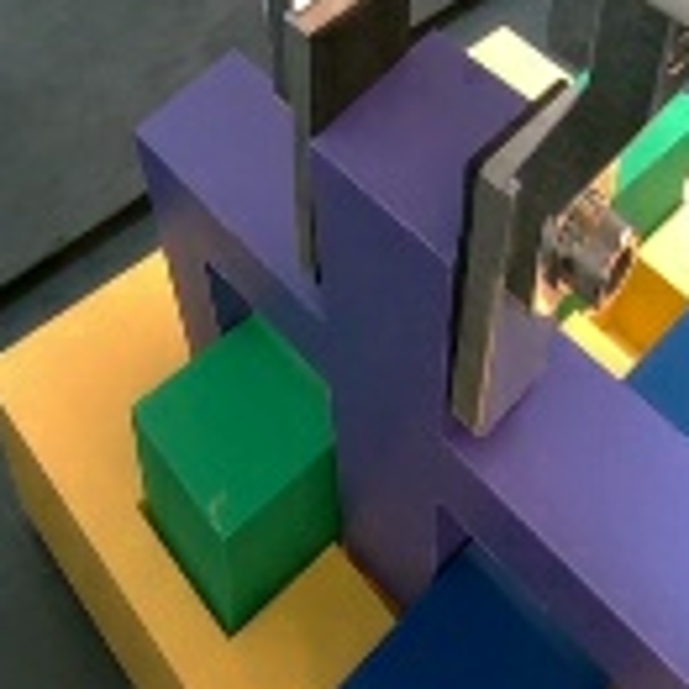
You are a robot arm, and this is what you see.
<question>Which is further off, the point at (x=639, y=270) or the point at (x=365, y=444)? Tell me briefly.</question>
<answer>the point at (x=639, y=270)</answer>
<question>How far is the point at (x=376, y=602) away from the point at (x=381, y=155)? Answer in millimetres. Tell me briefly.</question>
<answer>Looks like 96 mm.</answer>
<question>I'm trying to figure out if the point at (x=376, y=602) or the point at (x=381, y=155) is closer to the camera. Which? Answer in a sentence.</question>
<answer>The point at (x=381, y=155) is closest.</answer>
<question>What is the depth value of the point at (x=228, y=639)? Answer in millimetres. Tell me briefly.</question>
<answer>193 mm or so.</answer>
<question>What's the as-the-crow-flies distance from the point at (x=639, y=270) to the point at (x=591, y=360)? Answer in millimetres. Tell me briefly.</question>
<answer>Close to 134 mm.</answer>
<question>What's the camera depth reading for the point at (x=333, y=23)? Answer in millimetres. Tell me briefly.</question>
<answer>132 mm from the camera.</answer>
<question>The point at (x=591, y=360) is how far from the camera? Answer in millimetres. Tell me briefly.</question>
<answer>154 mm, roughly.</answer>
